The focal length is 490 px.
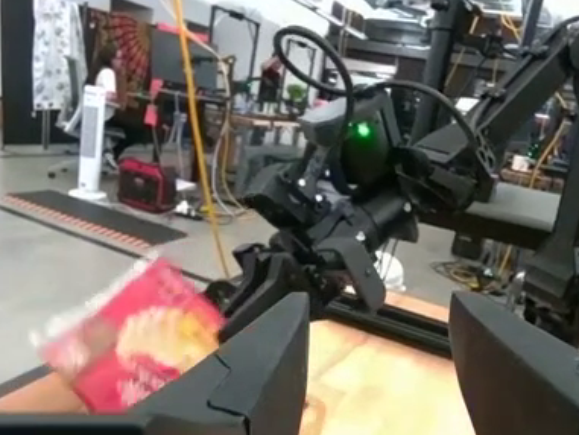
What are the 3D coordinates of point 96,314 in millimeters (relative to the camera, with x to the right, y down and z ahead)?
(-135, 69, 358)

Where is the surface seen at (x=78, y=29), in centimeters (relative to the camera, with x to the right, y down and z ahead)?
(-201.9, -180.6, 495.9)

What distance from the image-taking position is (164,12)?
5.419 m

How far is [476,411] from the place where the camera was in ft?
0.279

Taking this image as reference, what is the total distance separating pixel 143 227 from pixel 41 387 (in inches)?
140.11

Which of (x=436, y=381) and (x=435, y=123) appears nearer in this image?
(x=436, y=381)

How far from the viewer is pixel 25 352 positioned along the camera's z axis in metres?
2.037

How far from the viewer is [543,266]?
0.565m

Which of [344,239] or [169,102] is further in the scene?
[169,102]

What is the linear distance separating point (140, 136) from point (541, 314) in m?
4.607

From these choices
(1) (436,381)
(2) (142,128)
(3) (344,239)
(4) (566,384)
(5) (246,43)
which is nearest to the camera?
(4) (566,384)

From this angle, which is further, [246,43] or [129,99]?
[246,43]

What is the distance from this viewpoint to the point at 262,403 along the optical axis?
6.8 cm

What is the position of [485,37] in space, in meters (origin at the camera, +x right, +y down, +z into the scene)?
(0.435, -0.399, 1.062)

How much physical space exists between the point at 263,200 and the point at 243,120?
4.604 meters

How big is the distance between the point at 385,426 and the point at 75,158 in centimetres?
560.2

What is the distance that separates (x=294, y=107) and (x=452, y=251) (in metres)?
2.282

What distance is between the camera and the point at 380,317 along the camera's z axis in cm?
66.8

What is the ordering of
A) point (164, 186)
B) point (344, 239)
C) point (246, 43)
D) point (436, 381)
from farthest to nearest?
point (246, 43)
point (164, 186)
point (436, 381)
point (344, 239)

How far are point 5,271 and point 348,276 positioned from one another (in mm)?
2874

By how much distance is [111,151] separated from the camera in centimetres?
466.4

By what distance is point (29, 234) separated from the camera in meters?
3.328

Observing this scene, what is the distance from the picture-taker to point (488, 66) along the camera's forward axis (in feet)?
3.649
